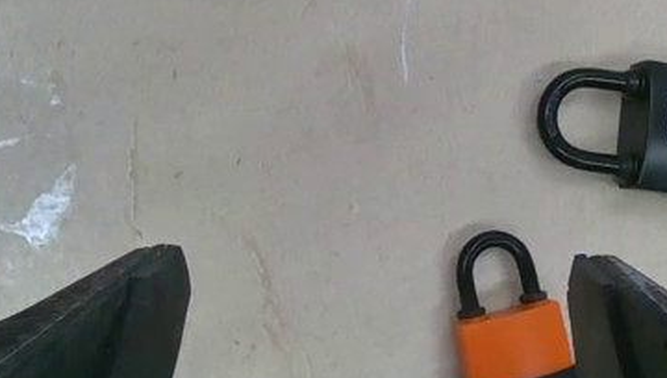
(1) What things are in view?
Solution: An orange padlock, a black padlock, two dark gripper fingers and a worn greyish-beige surface.
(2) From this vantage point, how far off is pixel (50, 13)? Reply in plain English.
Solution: It's about 0.285 metres away.
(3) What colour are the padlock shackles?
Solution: They are black.
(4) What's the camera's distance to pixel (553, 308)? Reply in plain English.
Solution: Depth: 0.299 metres.
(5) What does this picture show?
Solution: Two padlocks, one orange and one black, lie on a scuffed, pale surface, with the dark fingers of a gripper at the lower edges.
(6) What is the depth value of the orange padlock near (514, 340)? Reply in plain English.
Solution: Approximately 0.293 metres.
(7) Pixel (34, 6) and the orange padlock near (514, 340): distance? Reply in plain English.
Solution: They're about 0.208 metres apart.
